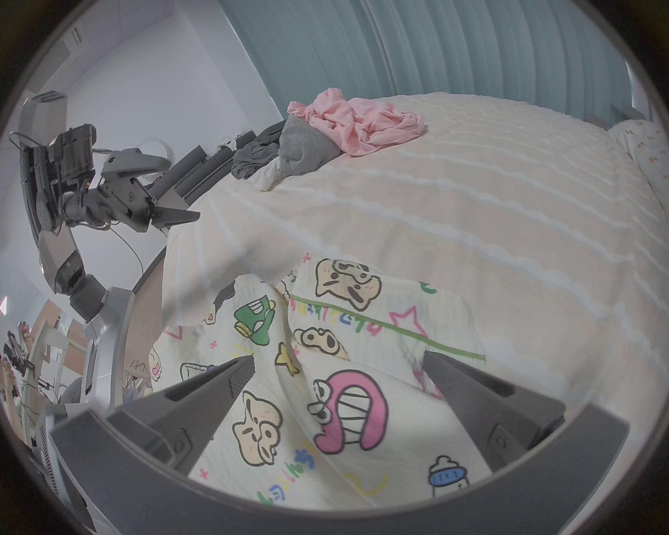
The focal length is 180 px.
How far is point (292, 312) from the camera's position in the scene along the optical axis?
140 millimetres

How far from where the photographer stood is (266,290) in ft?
0.546

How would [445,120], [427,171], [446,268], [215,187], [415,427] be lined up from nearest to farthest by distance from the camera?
[415,427], [446,268], [427,171], [445,120], [215,187]

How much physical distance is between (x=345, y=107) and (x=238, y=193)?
381mm

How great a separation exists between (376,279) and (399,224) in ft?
0.281

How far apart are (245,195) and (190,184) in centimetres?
198.8

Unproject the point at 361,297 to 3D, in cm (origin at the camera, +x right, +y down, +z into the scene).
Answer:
(1.8, 2.0, 12.2)

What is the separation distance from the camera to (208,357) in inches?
4.93

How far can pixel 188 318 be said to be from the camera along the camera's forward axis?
226 mm

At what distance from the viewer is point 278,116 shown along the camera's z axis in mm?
1870

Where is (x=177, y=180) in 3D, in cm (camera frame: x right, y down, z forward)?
(-181.3, -101.6, 154.0)

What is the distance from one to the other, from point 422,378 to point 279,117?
2822 mm

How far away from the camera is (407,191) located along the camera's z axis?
210mm

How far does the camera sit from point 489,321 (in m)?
0.101

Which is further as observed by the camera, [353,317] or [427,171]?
[427,171]

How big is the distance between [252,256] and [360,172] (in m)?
0.222

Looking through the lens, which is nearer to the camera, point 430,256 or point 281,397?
point 281,397

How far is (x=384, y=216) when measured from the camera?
0.198 m

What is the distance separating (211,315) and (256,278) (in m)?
0.059

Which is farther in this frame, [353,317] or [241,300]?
[241,300]

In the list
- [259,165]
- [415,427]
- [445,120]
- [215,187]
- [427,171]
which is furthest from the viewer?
[215,187]

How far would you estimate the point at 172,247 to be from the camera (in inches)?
19.17

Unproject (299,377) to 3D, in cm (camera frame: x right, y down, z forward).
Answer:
(-2.3, 7.1, 10.6)
